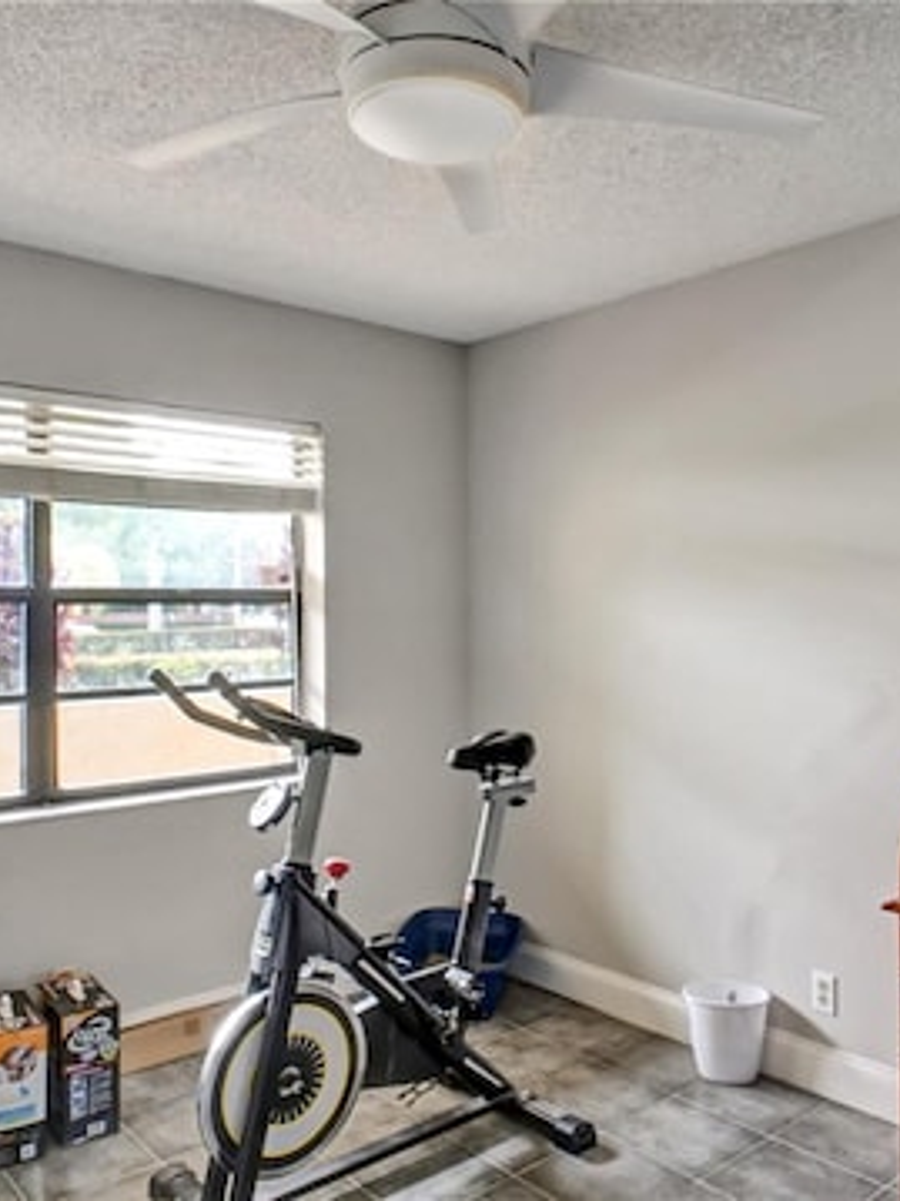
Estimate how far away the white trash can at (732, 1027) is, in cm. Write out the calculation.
Edge pixels: (726, 981), (726, 1085)
Physical size ≈ 30.8 cm
Apparent size = 1085 - 981 = 104 px
Focal length ≈ 1010 px
Depth = focal length × physical size / apparent size = 1010 × 30.8 / 104 = 299.1 cm
